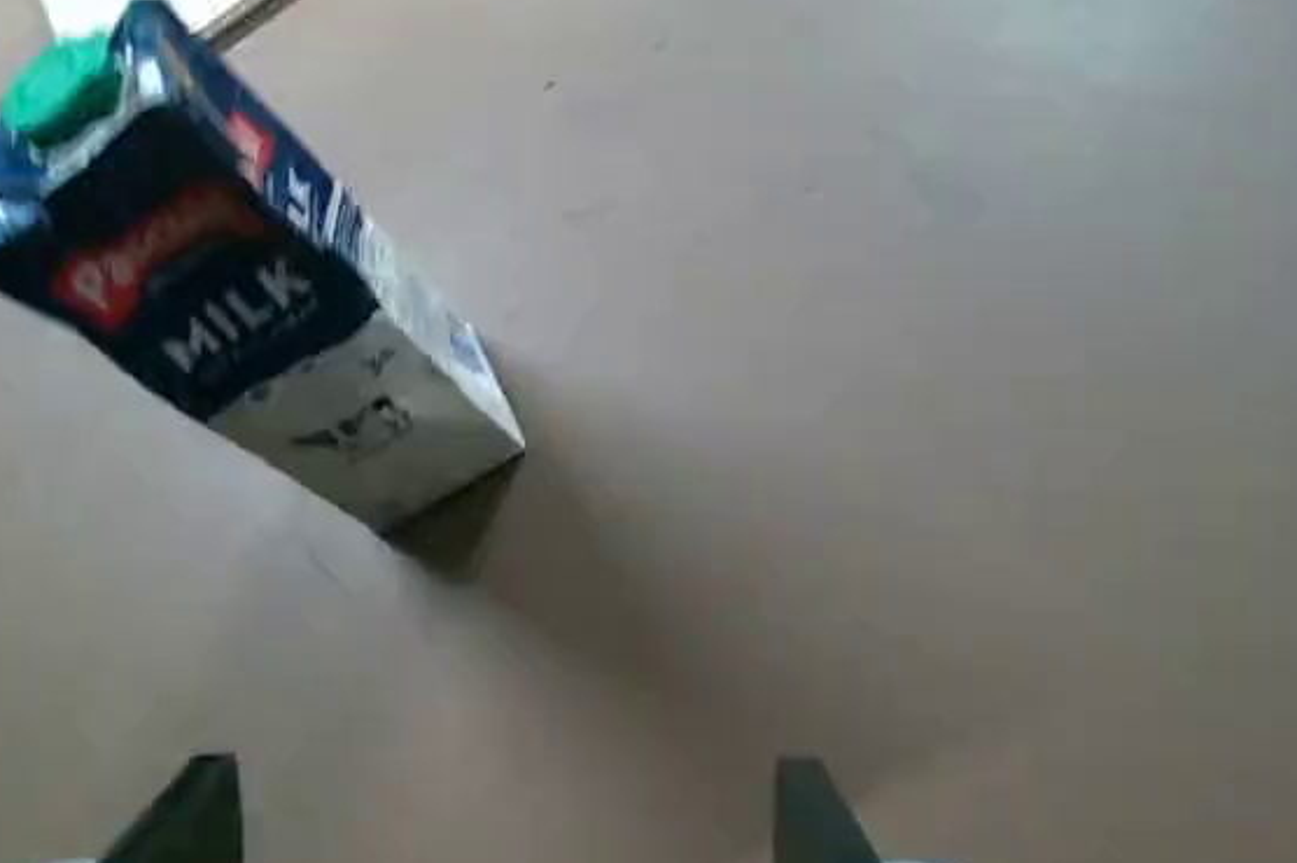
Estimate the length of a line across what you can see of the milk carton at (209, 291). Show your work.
Actual size ≈ 19.4 cm
Opposite edges: (10, 86), (420, 510)
Size in the image = sqrt((420 - 10)^2 + (510 - 86)^2) = 590 px
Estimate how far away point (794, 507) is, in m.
0.321
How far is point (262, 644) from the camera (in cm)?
36.9
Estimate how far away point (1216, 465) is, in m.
0.281
